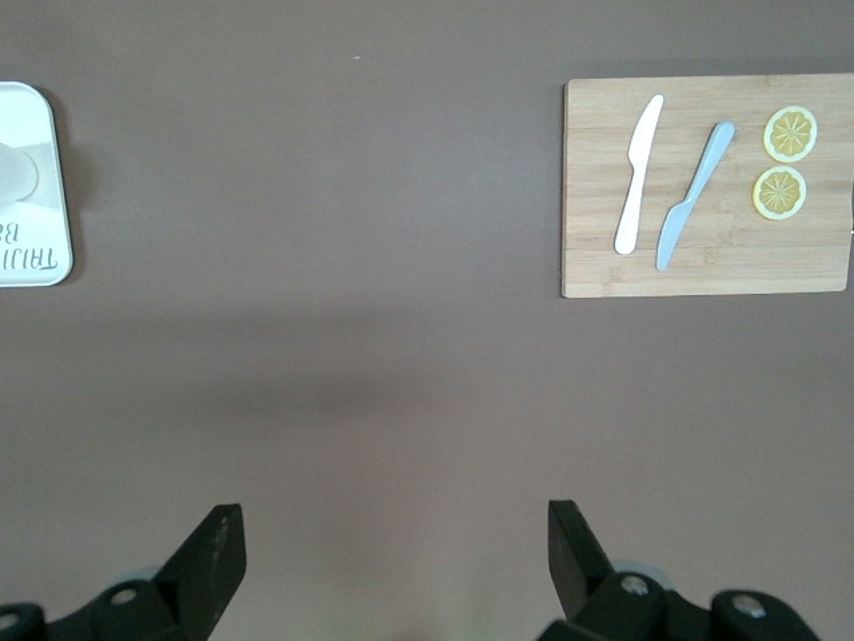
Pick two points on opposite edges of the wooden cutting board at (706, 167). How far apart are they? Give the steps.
Actual size ~ 23.9 cm
Opposite edges: (705, 76), (709, 294)
Size in the image = sqrt((709 - 705)**2 + (294 - 76)**2) = 218 px
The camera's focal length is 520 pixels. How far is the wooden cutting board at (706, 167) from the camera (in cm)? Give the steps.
Depth = focal length * actual size / size in the image = 520 * 23.9 / 218 = 57.0 cm
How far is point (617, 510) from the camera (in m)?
0.646
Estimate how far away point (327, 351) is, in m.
0.612
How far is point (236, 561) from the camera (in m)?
0.145
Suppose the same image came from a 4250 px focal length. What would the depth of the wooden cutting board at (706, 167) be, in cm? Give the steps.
Depth = focal length * actual size / size in the image = 4250 * 23.9 / 218 = 465.9 cm
